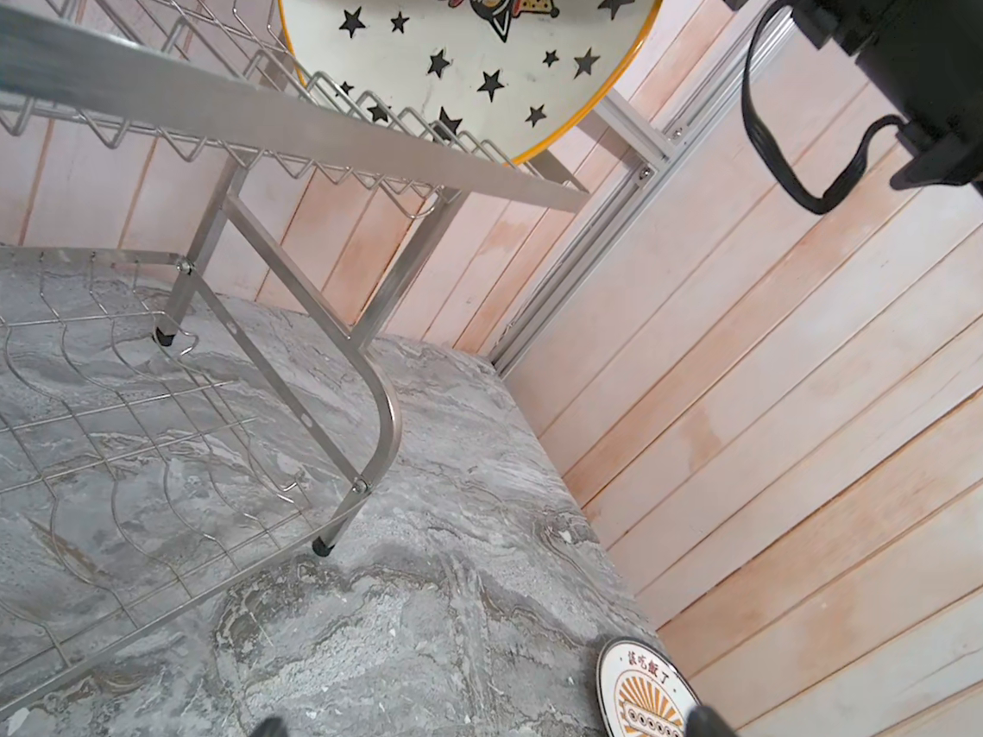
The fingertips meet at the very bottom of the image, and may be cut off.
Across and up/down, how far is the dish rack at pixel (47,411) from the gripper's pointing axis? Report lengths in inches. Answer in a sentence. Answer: The sideways and vertical offset from the gripper's axis to the dish rack at pixel (47,411) is 12.0 inches to the left and 3.7 inches down.
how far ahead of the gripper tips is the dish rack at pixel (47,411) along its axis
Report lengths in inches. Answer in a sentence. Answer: Ignoring sideways offset, the dish rack at pixel (47,411) is ahead of the fingertips along the approach axis by 11.5 inches.
